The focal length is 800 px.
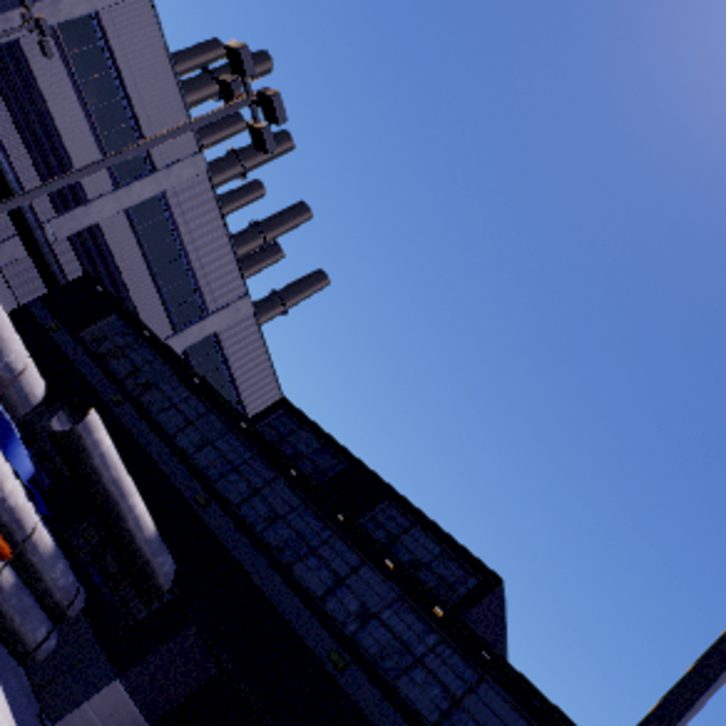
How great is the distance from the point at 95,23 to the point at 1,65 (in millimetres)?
4044

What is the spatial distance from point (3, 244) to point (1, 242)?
0.14m

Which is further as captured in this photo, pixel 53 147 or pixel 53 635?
pixel 53 147

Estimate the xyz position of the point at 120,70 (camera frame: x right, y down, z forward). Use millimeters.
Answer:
(-10092, -12190, 32255)

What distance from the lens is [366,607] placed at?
58.7 feet

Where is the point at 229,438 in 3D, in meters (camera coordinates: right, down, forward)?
(-3.85, 2.10, 23.03)

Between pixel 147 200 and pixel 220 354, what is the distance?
935 centimetres

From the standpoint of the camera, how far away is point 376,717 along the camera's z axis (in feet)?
51.9

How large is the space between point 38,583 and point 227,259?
23717 mm

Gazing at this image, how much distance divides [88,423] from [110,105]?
2117 centimetres

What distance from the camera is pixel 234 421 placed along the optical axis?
23361mm

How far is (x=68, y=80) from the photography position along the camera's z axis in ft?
102

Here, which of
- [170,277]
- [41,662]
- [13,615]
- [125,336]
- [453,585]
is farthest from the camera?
[170,277]

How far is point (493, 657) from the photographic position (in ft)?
53.0

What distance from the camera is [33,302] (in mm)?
31199

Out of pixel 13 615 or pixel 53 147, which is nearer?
pixel 13 615

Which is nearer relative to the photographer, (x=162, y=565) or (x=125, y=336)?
(x=162, y=565)

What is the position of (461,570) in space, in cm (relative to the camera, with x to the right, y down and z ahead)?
(261, 550, 2178)

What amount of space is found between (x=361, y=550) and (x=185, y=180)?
22.7 metres

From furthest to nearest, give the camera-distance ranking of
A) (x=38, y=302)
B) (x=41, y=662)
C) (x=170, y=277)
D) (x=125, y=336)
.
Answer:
(x=170, y=277) → (x=38, y=302) → (x=125, y=336) → (x=41, y=662)

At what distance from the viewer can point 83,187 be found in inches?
1316

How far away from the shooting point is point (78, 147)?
32606 millimetres

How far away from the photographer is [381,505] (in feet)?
78.5
